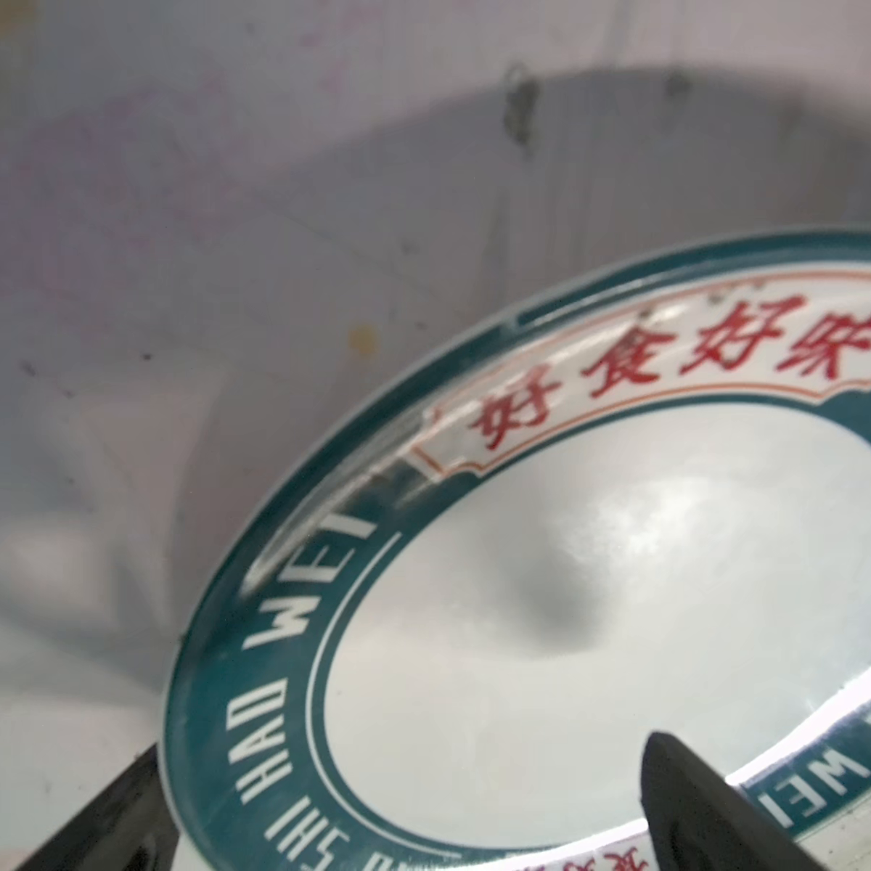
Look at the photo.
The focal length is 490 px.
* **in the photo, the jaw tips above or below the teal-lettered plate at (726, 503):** below
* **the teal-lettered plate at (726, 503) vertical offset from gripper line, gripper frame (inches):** 1.6 up
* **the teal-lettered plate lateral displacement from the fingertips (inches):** 2.4 right
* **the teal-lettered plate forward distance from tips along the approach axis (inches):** 0.7
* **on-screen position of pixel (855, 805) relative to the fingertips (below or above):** below
